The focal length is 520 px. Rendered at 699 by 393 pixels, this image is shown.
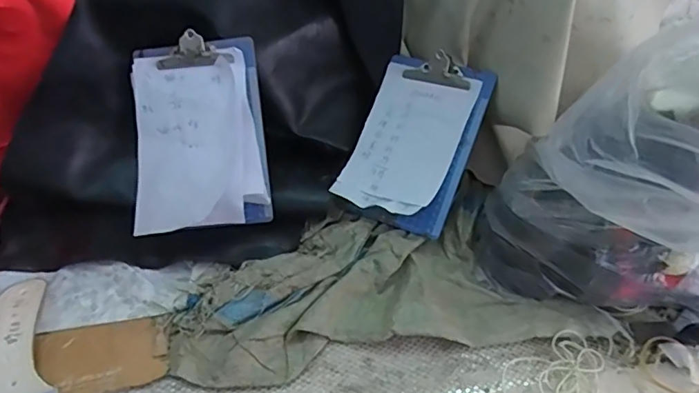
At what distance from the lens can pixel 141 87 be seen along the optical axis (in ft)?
2.042

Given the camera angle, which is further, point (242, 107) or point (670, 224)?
point (242, 107)

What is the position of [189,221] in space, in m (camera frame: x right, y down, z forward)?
(-0.181, 0.029, 0.593)

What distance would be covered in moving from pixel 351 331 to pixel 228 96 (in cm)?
30.5

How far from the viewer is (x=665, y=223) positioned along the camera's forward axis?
1.611 feet

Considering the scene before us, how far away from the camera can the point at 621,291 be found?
54.4 cm

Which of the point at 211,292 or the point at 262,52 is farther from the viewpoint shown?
the point at 262,52

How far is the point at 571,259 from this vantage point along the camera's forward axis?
1.789 feet

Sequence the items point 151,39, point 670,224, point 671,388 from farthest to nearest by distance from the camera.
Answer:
1. point 151,39
2. point 671,388
3. point 670,224

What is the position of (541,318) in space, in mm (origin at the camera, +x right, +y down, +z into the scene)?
(211, 134, 574)

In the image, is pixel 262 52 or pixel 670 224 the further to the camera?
pixel 262 52

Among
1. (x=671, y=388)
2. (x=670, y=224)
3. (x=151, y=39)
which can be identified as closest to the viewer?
(x=670, y=224)

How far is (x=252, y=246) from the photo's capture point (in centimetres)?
63.1

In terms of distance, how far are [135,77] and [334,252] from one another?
1.040 feet

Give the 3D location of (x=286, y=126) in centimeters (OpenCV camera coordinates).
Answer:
(-8.1, -9.0, 67.1)

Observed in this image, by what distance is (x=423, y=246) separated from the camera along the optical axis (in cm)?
64.9

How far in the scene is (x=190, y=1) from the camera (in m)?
0.630

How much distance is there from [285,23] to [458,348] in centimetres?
44.1

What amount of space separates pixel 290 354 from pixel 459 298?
0.675ft

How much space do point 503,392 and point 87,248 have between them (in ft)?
1.608

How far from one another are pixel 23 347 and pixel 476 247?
512 millimetres

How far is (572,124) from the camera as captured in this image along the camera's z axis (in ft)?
1.681

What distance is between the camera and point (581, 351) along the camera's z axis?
0.556 m
